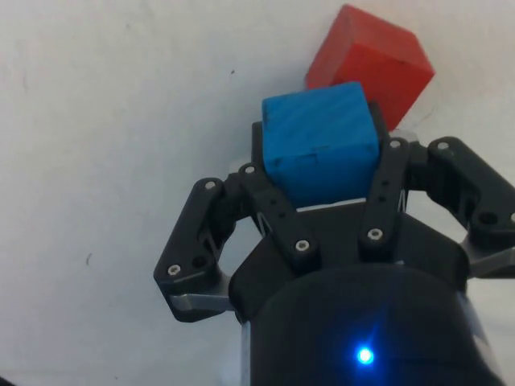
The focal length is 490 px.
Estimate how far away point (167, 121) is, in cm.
33.7
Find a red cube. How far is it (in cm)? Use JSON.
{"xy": [372, 61], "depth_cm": 25.2}
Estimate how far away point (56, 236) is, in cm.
41.5
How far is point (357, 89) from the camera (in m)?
0.220
